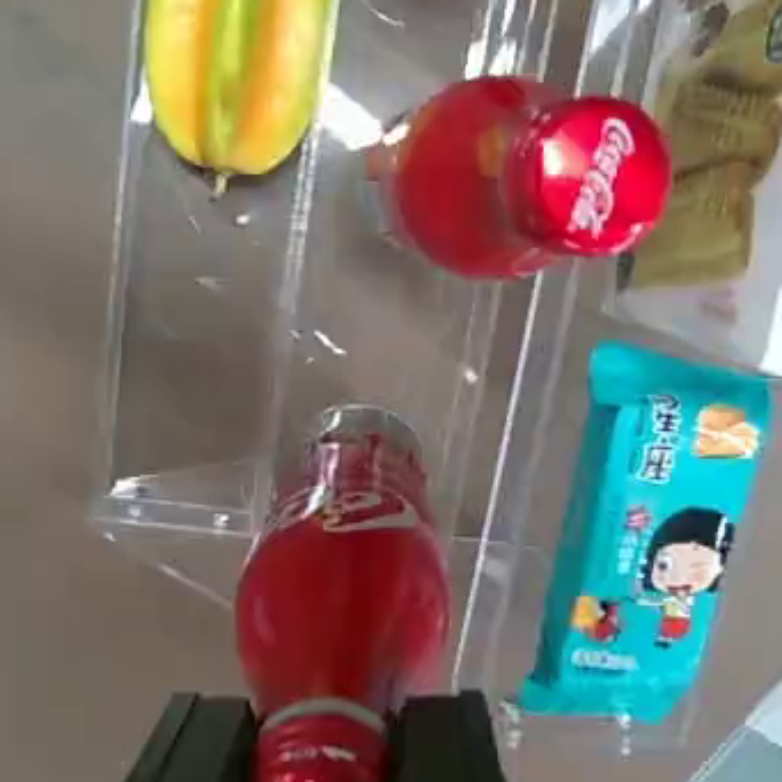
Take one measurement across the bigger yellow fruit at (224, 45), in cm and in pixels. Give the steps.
Real size: about 6.8 cm
Edge pixels: (143, 45), (324, 45)
Apparent size = 324 - 143 = 181 px
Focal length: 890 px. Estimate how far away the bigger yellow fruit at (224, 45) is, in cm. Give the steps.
Depth = focal length * real size / apparent size = 890 * 6.8 / 181 = 33.4 cm
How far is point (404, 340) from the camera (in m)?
0.43
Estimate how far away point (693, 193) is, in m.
0.22
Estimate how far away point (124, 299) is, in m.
0.40
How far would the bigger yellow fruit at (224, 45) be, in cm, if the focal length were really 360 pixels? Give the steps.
Depth = focal length * real size / apparent size = 360 * 6.8 / 181 = 13.5 cm
